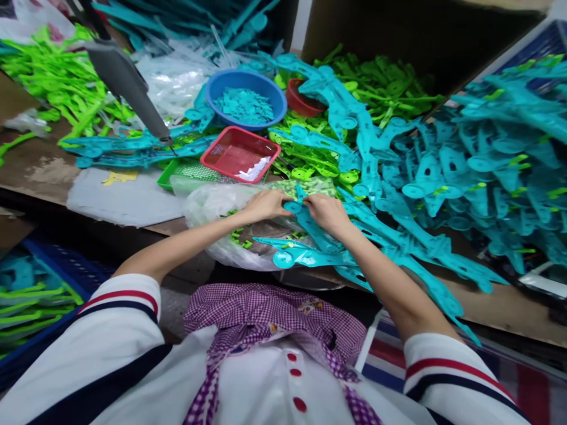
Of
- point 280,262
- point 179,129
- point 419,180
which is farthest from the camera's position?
point 179,129

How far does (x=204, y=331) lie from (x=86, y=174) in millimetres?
545

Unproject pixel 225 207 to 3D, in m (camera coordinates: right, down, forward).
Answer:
(-0.112, -0.013, 0.348)

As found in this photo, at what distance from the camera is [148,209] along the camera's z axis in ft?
1.368

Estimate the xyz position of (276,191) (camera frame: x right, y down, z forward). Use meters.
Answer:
(-0.015, -0.054, 0.373)

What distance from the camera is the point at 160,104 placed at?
509 mm

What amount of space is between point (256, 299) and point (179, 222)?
30.7 centimetres

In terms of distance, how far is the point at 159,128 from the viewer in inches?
13.00

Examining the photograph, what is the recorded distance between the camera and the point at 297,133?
44.8cm

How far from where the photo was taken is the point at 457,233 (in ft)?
1.748

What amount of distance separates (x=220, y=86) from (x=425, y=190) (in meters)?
0.567

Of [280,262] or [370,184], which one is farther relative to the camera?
[370,184]

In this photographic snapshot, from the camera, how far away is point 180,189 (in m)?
0.376

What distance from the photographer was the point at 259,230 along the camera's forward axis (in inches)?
17.38

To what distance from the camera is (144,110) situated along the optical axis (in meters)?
0.288

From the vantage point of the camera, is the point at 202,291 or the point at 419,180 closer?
the point at 419,180

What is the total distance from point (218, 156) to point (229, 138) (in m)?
0.071

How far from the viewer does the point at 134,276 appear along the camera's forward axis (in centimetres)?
24.4

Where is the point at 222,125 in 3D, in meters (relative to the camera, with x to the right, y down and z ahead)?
(-0.165, -0.308, 0.492)

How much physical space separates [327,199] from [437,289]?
356 mm

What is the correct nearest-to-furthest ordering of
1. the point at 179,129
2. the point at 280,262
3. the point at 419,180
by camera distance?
the point at 280,262
the point at 419,180
the point at 179,129

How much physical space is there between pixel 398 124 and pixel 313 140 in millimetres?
296
